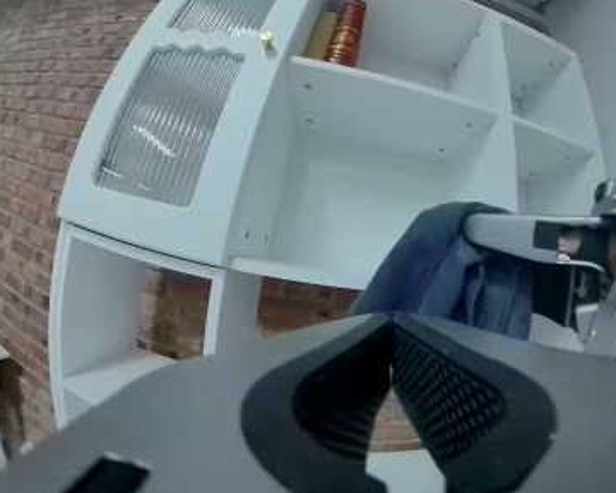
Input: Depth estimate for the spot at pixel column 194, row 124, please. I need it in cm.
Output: Depth: 35.2 centimetres.
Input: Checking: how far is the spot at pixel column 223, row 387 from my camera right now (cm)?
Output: I'd say 7.2 centimetres.
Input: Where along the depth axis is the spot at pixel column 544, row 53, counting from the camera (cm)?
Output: It's about 35.9 centimetres away.
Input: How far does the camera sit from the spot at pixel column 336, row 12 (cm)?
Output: It's about 48.0 centimetres away.
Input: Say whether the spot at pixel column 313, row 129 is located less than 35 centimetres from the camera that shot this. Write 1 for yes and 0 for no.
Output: 0
